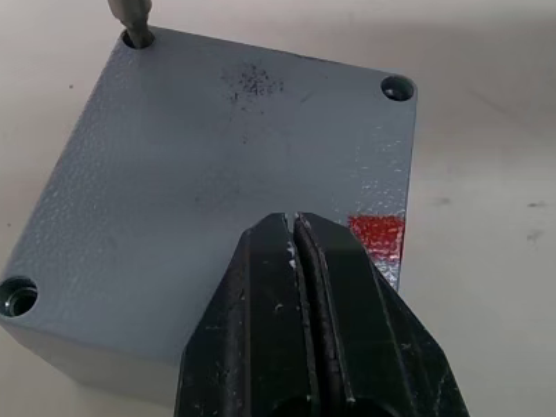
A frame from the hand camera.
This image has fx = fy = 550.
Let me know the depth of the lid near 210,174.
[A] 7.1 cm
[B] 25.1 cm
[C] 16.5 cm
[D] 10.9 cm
D
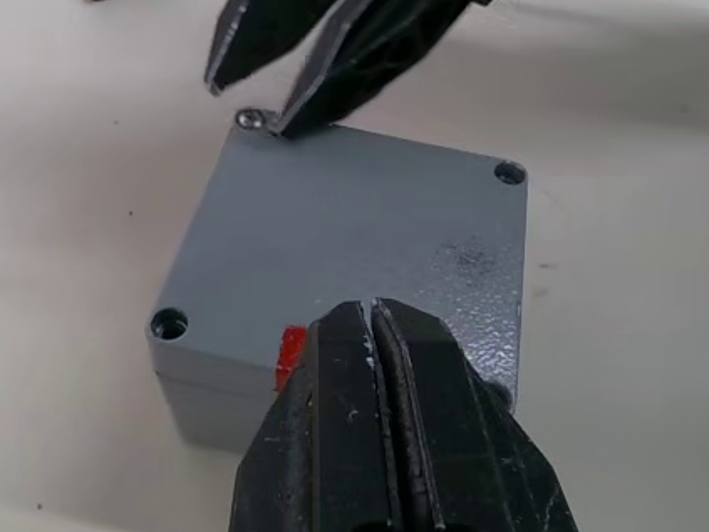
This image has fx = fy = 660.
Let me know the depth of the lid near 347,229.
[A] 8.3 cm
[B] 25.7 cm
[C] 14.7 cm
C
